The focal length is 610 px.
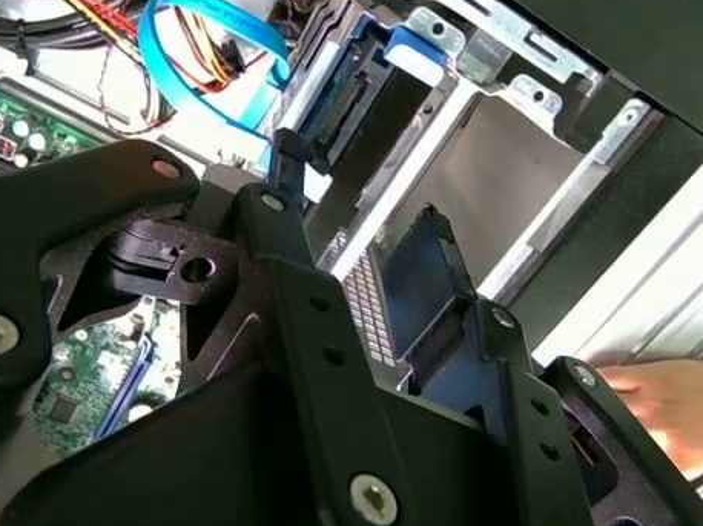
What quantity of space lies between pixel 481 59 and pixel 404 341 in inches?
3.49

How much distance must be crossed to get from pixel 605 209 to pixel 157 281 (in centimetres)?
13.1

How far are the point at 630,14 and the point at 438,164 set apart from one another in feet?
0.600

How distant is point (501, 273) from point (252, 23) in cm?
11.6

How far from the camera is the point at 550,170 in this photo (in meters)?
0.207

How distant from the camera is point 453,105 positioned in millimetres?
177

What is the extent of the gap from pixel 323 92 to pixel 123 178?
95 mm

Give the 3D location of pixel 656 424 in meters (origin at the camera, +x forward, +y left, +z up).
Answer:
(0.403, -0.197, -0.104)

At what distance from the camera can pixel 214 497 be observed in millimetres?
64

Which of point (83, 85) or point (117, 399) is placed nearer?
point (83, 85)

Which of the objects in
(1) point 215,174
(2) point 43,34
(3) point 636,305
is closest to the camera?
(1) point 215,174

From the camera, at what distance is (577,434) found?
11.5 centimetres

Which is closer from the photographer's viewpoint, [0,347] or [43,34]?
[0,347]

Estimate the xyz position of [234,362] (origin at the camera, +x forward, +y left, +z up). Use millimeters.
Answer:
(96, 19, -16)

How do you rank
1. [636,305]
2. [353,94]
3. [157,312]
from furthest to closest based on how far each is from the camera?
[636,305] → [157,312] → [353,94]

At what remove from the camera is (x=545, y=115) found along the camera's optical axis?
17.7 centimetres

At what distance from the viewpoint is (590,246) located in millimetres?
182

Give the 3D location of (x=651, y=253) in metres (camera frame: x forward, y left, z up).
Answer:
(0.397, -0.192, 0.006)

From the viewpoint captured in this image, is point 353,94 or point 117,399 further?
point 117,399

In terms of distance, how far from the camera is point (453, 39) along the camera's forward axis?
16.4cm

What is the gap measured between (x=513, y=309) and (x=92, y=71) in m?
0.241

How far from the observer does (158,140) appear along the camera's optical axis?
12.69 inches

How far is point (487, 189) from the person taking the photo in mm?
264
